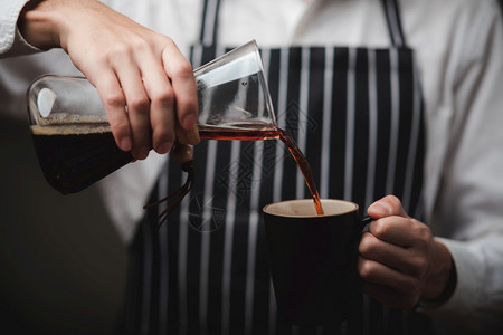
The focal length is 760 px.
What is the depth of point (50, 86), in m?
0.619
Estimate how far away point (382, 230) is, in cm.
65.0
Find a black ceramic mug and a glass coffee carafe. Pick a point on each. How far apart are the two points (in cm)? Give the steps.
Black ceramic mug: pixel (314, 259), depth ≈ 61.7 cm
Glass coffee carafe: pixel (93, 137), depth ≈ 61.9 cm
Offset across the image ≈ 20.6 cm
Depth offset = 61.9 − 61.7 = 0.2 cm
Straight-line distance = √(offset across the image² + depth offset²) = √(20.6² + 0.2²) = 20.6 cm
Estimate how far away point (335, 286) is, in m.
0.629
